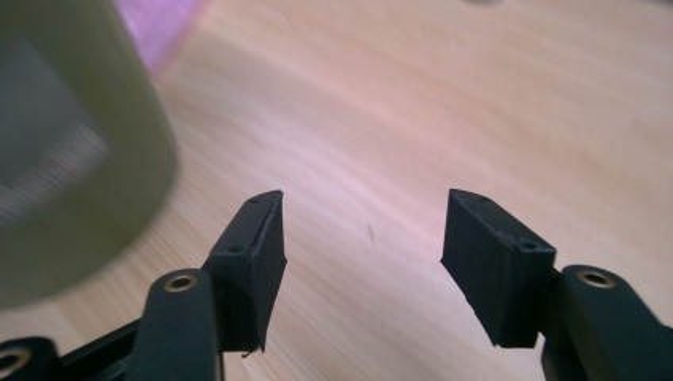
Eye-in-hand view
Where along the depth axis is the surface at x=264, y=137, counting from the camera, in inches? No need to be exact. Digits only.
=> 10
From where the camera stands, is the surface at x=427, y=30 or the surface at x=291, y=362 closer?
=> surface at x=291, y=362
Taking the surface at x=361, y=302 as the closer one, how much farther is the surface at x=548, y=50, in inches? No need to be exact. Digits only.
=> 4
how far between the surface at x=264, y=137 and the pot @ x=72, y=183
(in inches) No need to be exact. Digits only.
=> 5
For this image, is the pot @ x=72, y=183 less than 3 inches away from the camera? Reply YES or NO.
=> NO
Quick one: depth of the surface at x=32, y=48, in inches? No need to be exact. Digits only.
=> 5
